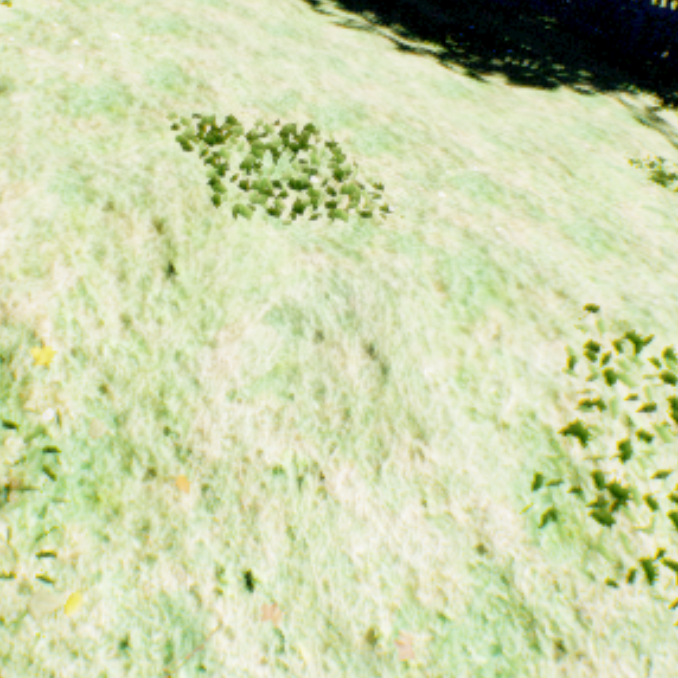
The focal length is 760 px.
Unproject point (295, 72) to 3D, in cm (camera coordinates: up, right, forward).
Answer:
(249, -41, 669)

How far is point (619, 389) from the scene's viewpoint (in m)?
4.56

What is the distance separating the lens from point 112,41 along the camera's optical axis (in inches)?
237

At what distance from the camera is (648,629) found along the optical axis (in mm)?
3897

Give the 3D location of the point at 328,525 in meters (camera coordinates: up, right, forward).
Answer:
(-0.79, -0.07, 3.71)

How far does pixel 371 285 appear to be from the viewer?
4.42 metres

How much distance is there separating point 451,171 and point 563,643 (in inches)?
131

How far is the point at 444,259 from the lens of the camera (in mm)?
4784

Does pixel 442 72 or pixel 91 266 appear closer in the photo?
pixel 91 266

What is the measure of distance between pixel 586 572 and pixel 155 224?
2.82 m

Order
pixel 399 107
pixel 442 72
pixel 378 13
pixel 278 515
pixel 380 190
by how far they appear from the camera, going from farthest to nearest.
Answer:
1. pixel 378 13
2. pixel 442 72
3. pixel 399 107
4. pixel 380 190
5. pixel 278 515

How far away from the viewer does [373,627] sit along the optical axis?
3.58 m

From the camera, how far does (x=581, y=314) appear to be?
16.0 feet

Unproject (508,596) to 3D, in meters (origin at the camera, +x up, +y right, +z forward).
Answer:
(-1.09, 0.74, 3.80)

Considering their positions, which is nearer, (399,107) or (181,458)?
(181,458)

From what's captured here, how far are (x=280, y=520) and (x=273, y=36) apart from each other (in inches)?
214

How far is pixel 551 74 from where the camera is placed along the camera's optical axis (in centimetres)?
946

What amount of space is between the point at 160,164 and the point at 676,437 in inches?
134

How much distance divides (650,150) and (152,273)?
5.70 m

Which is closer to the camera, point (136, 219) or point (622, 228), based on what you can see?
point (136, 219)

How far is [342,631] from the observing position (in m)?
3.52

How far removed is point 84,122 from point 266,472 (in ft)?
9.06

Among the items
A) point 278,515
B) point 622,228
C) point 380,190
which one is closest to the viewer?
point 278,515
